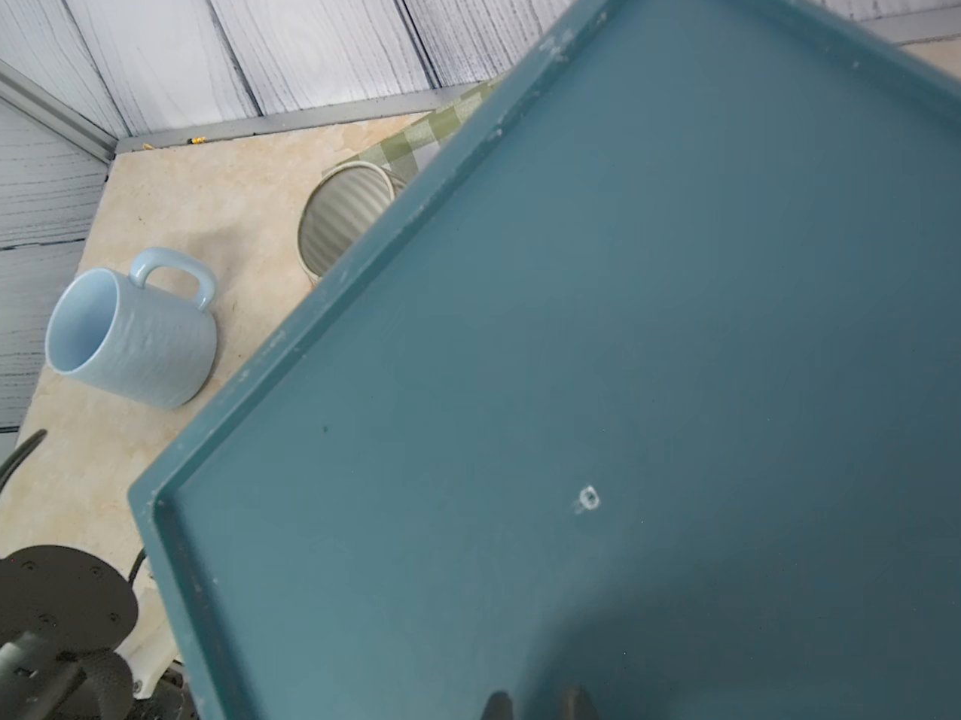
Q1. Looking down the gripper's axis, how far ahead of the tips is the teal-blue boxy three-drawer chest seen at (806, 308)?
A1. 1.6 inches

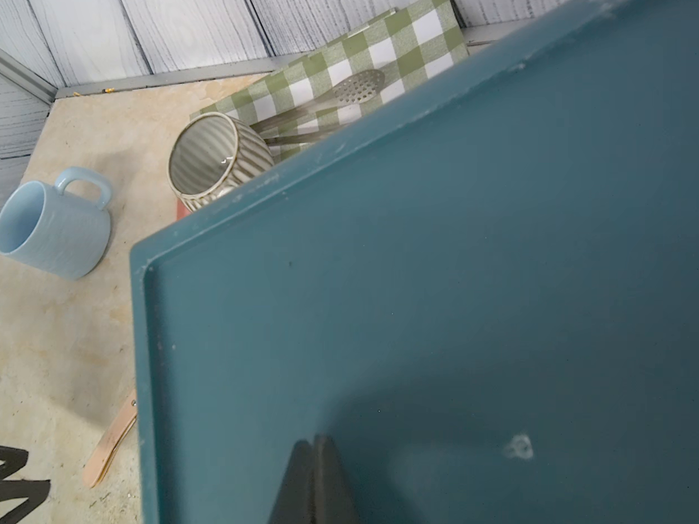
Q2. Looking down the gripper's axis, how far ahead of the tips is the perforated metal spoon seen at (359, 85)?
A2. 14.2 inches

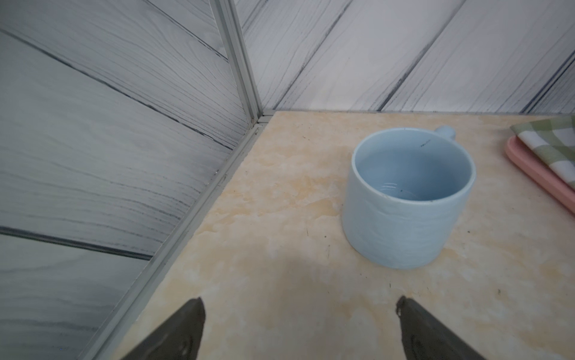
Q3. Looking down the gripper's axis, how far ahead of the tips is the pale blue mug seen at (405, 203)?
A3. 2.3 inches

